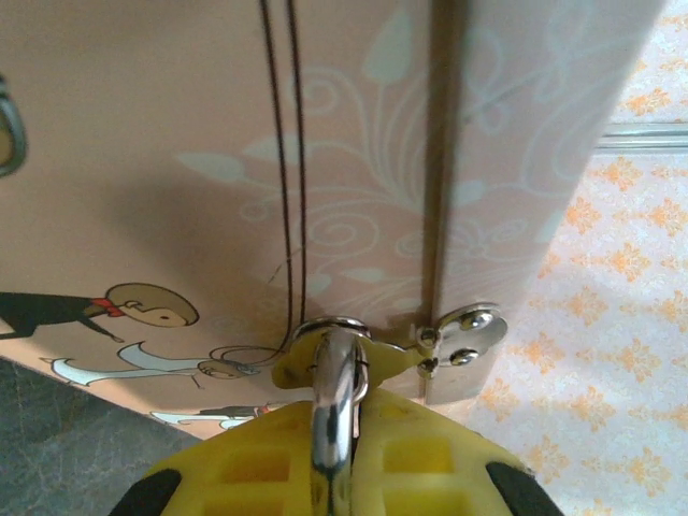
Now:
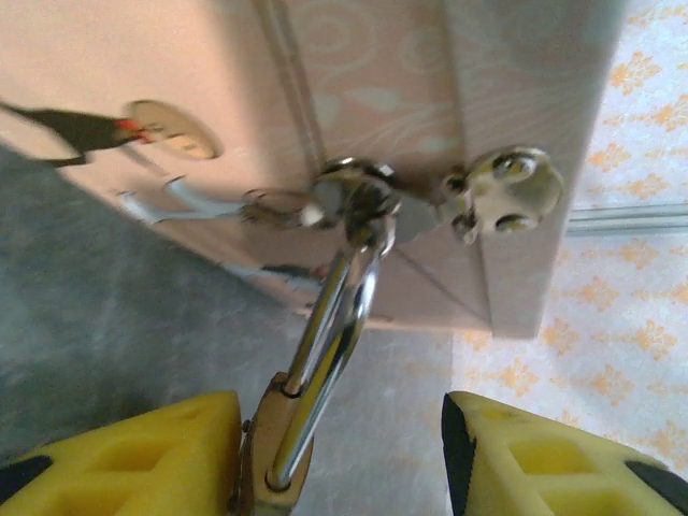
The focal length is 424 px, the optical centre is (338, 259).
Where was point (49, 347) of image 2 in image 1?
out of view
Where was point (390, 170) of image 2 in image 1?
moved
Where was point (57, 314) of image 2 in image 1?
out of view
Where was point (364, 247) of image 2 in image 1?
moved
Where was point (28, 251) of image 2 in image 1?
out of view
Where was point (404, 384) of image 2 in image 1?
hidden
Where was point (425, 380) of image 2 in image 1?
hidden
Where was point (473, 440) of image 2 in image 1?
on the gripper
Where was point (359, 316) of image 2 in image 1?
moved
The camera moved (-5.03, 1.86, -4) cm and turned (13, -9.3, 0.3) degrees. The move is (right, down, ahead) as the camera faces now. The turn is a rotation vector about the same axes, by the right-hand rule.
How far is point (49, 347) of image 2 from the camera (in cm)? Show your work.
Same point in image 1: out of view, so can't triangulate
Estimated depth ≈ 7.4 cm
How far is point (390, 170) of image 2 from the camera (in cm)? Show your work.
Same point in image 1: it moved, so can't triangulate
Estimated depth ≈ 5.7 cm
